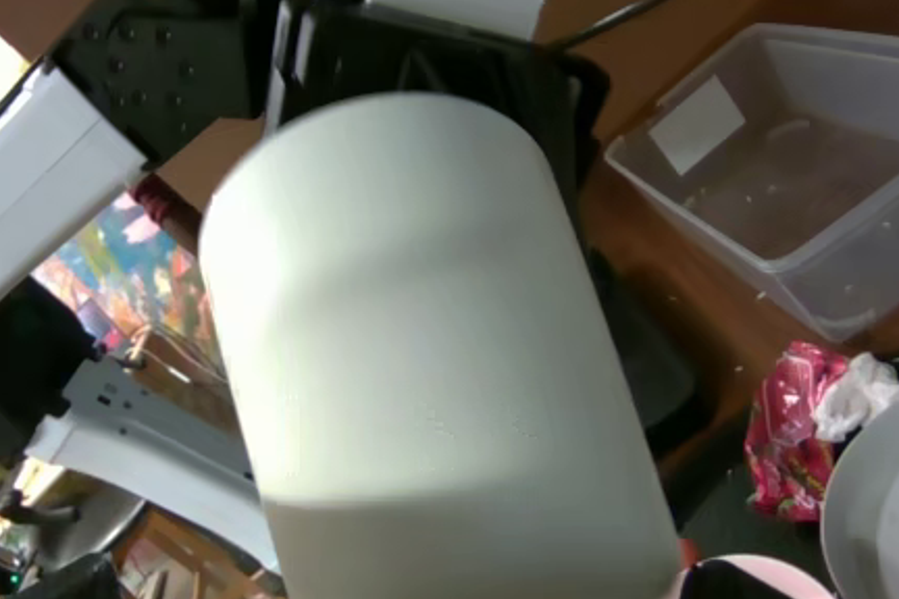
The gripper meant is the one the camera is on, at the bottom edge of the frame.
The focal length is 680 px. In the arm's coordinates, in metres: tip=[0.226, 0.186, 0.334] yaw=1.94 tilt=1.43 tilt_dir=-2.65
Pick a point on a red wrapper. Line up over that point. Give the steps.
Red wrapper: pixel (791, 460)
Where the gripper would land: (402, 593)
Offset right in the image ≈ 0.037 m
Offset up in the image ≈ 0.255 m
Image right, in the arm's axes = (cos(yaw), sin(yaw)) = (cos(1.94), sin(1.94)) = (-0.361, 0.933)
Image up, in the arm's axes = (-sin(yaw), cos(yaw)) = (-0.933, -0.361)
Move = offset right × image right + offset up × image up = 0.037 × (-0.361, 0.933) + 0.255 × (-0.933, -0.361) = (-0.251, -0.058) m
New position = tip + move = (0.226, 0.186) + (-0.251, -0.058) = (-0.025, 0.128) m
Distance to move = √((-0.251)² + (-0.058)²) = 0.258 m
Lined up already (within 0.02 m)? 0.258 ≥ 0.02, so no
